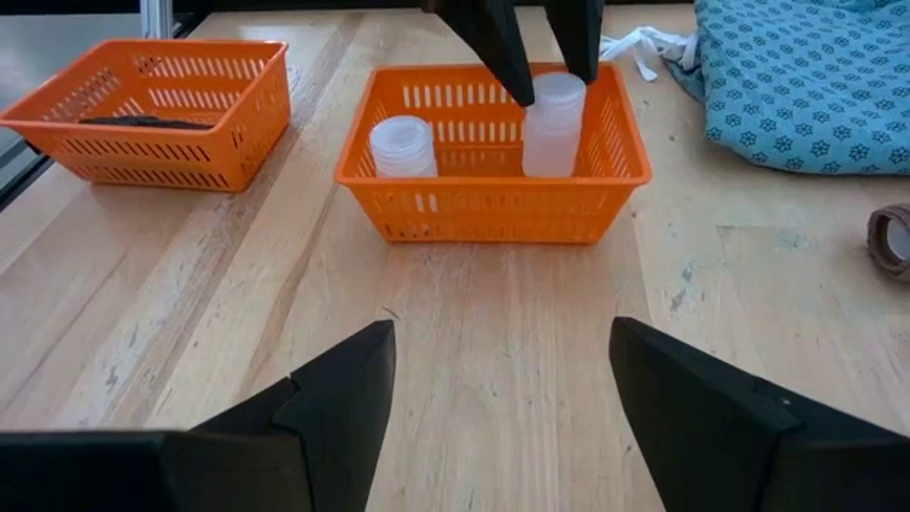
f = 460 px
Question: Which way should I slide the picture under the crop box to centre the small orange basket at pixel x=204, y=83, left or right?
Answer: right

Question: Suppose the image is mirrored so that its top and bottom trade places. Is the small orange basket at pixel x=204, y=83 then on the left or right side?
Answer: left

